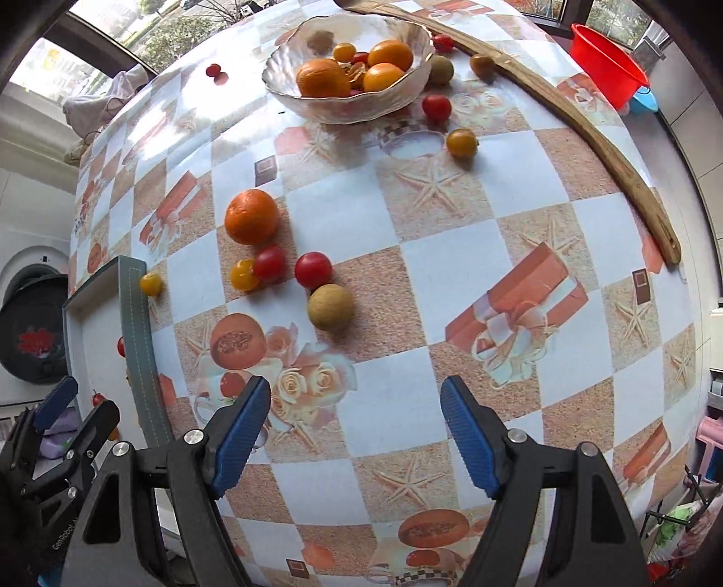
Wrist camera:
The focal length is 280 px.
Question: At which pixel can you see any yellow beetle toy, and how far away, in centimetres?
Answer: This photo doesn't show any yellow beetle toy.

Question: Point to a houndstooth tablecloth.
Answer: I can't answer that: there isn't a houndstooth tablecloth in the photo.

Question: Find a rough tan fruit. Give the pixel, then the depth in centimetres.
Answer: (330, 306), 15.1 cm

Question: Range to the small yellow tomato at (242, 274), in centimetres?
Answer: Around 17.1 cm

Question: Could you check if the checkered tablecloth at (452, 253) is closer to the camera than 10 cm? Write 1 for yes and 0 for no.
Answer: 0

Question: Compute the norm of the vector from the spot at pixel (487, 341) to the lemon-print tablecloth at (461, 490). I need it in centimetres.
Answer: I can't see the lemon-print tablecloth here.

